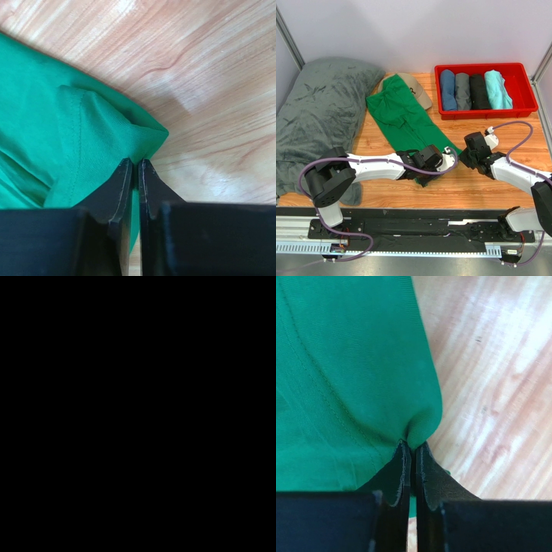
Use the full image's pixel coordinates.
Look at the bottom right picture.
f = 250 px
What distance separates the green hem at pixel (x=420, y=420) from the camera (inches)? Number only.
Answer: 5.7
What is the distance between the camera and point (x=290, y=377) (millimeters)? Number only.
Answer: 143
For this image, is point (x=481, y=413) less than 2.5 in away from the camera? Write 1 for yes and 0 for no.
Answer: 0
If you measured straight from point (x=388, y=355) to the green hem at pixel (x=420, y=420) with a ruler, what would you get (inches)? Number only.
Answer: 1.6
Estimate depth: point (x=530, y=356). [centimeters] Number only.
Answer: 14.1
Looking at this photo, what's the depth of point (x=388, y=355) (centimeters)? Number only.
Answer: 14.1
